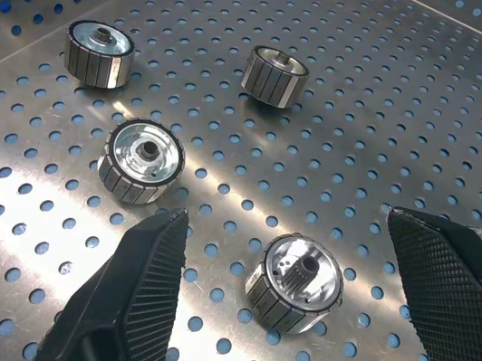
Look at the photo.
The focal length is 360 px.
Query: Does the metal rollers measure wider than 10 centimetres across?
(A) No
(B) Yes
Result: A
